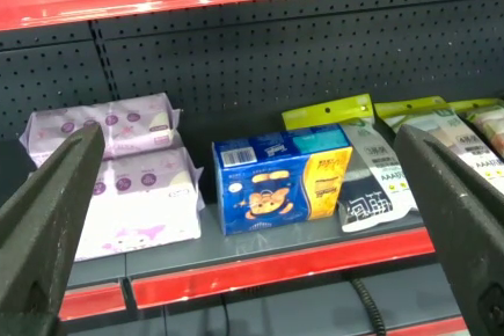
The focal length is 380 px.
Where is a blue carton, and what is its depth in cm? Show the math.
Location: (282, 180)
Edge pixels: (218, 189), (348, 169)
Size in the image = sqrt((348 - 218)^2 + (189 - 169)^2) = 132 px
Actual size ≈ 16.6 cm
Distance from the camera = focal length * actual size / size in the image = 380 * 16.6 / 132 = 47.8 cm
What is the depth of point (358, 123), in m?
0.635
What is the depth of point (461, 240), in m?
0.096
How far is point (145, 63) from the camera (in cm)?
63.3
